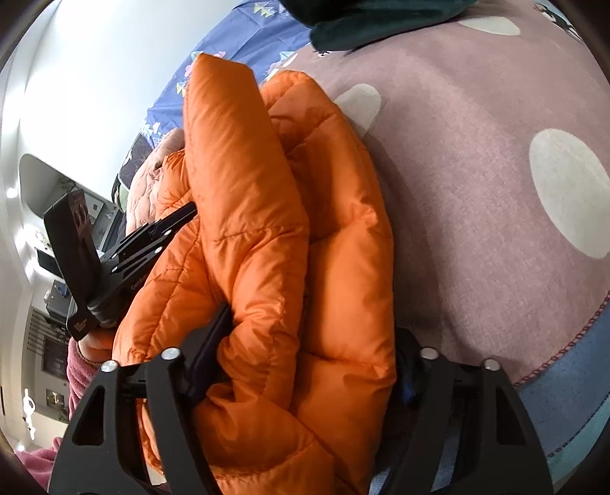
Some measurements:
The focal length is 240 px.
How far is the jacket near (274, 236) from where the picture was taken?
About 9 centimetres.

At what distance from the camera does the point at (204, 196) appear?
About 10 centimetres.

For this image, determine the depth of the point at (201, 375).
About 7 centimetres.

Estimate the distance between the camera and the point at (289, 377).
About 8 centimetres.

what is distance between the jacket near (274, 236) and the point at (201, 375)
About 6 centimetres.

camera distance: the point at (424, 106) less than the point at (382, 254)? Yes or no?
No.

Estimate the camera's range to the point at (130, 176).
About 128 centimetres.

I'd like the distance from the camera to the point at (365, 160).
About 11 centimetres.

